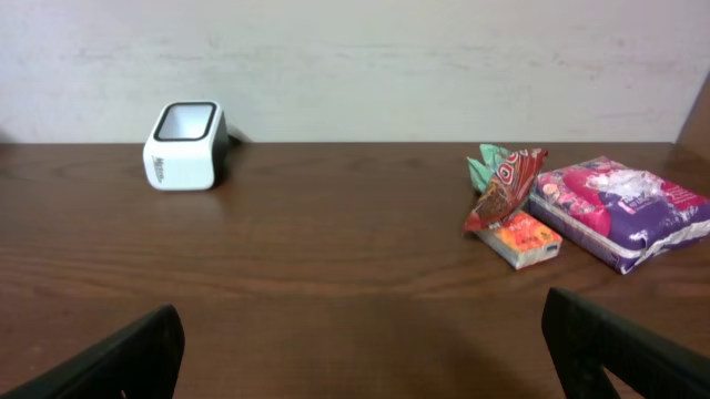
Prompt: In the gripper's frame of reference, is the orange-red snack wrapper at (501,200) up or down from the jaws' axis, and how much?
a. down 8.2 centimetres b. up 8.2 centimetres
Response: a. down 8.2 centimetres

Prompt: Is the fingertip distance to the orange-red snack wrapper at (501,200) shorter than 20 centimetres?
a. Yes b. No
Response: b. No

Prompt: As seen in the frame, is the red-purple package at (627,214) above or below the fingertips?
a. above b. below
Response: a. above

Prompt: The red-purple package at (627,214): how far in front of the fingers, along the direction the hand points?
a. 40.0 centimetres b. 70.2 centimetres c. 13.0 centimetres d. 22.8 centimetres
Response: d. 22.8 centimetres

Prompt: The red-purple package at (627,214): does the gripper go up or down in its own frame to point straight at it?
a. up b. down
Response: b. down

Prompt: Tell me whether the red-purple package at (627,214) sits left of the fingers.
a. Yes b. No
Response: b. No

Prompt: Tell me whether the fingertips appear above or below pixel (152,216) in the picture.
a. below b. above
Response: a. below

